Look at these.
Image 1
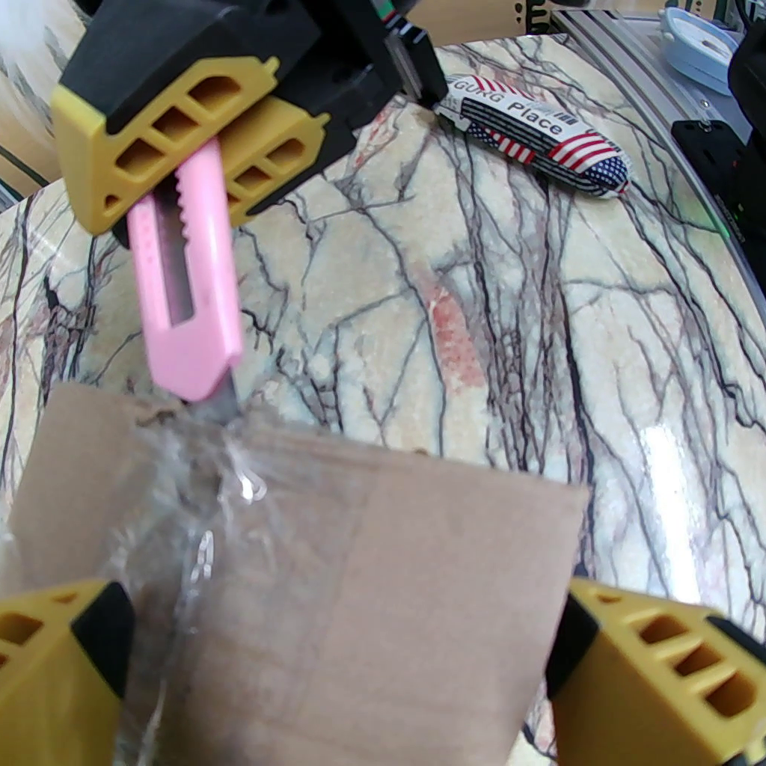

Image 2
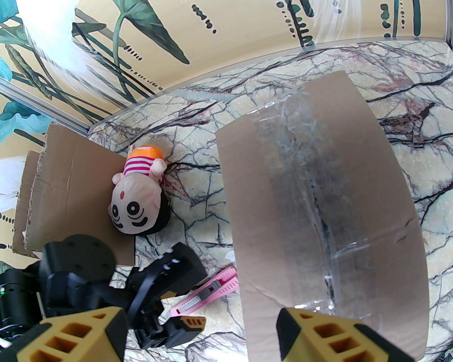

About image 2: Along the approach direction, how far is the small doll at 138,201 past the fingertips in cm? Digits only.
25.4
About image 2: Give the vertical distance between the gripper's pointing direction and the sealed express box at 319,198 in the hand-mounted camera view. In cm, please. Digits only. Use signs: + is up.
+1.3
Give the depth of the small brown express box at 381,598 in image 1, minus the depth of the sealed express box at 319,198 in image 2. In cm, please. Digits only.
-5.9
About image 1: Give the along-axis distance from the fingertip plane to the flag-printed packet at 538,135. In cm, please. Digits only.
25.1
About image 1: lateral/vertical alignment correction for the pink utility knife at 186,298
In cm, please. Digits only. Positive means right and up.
-2.7, +4.6
